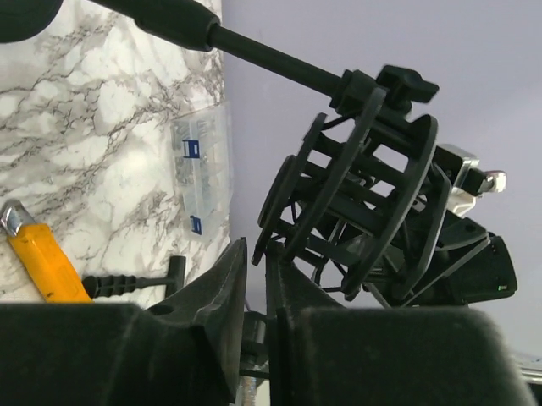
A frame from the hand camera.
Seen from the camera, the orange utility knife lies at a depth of 239 mm.
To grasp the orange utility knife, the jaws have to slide left.
